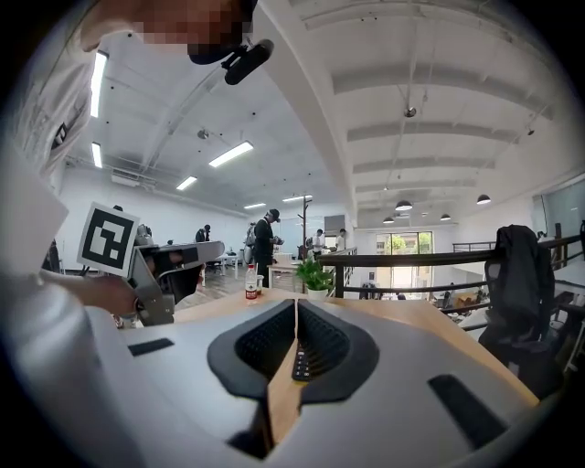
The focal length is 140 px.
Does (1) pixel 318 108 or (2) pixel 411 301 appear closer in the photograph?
(2) pixel 411 301

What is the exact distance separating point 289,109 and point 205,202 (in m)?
5.182

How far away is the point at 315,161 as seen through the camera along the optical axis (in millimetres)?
4241

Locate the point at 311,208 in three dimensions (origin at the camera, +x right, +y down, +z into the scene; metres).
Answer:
(0.798, -1.142, 6.477)

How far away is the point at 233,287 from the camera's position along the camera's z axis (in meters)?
3.450

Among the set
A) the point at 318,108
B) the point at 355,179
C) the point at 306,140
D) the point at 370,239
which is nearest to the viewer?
the point at 318,108

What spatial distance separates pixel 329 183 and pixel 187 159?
17.932 ft

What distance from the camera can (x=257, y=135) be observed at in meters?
3.024

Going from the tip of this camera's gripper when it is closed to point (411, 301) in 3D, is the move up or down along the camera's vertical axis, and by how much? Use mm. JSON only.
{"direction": "down", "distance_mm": 374}

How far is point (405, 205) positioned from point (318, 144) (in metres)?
3.776

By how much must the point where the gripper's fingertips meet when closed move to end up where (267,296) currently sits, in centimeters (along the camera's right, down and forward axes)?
(-17.3, 37.2, 75.9)

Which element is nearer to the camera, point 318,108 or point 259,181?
point 318,108

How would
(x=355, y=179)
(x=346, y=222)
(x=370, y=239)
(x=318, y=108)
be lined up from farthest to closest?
1. (x=370, y=239)
2. (x=346, y=222)
3. (x=355, y=179)
4. (x=318, y=108)

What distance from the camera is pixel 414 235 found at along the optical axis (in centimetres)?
597.6

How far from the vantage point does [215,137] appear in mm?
2877

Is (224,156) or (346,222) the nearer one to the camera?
(224,156)

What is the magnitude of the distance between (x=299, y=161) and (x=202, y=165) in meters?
3.383

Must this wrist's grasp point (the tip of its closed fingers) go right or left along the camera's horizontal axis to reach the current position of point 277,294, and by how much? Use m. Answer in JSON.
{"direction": "left", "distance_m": 0.112}

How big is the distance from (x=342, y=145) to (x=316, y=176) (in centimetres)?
198.5

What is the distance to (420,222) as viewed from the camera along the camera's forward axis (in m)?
5.699

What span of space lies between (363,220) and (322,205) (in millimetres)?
3009

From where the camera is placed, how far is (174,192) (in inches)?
171.93

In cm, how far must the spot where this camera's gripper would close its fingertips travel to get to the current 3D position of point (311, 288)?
68.1

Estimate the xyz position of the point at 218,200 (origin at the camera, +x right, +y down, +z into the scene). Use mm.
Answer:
(-3615, -1547, 6066)

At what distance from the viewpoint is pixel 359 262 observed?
3.001 feet

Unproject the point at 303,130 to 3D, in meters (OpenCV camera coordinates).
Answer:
(0.230, -2.489, 2.903)

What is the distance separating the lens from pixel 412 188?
4.622 metres
